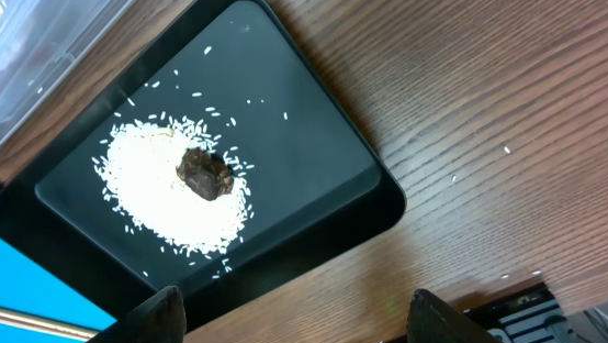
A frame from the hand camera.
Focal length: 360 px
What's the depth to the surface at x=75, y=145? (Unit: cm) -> ~26.9 centimetres
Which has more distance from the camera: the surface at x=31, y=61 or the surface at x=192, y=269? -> the surface at x=192, y=269
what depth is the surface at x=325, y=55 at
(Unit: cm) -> ~23.5 centimetres
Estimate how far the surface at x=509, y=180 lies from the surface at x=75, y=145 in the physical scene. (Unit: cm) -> ~33.7 centimetres
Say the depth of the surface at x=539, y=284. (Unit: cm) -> ~32.8 centimetres
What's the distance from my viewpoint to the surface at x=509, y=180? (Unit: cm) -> ~27.7 centimetres
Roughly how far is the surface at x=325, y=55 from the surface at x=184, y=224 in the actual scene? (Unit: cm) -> ~18.2 centimetres
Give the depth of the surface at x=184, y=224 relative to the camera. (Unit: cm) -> ~30.4 centimetres
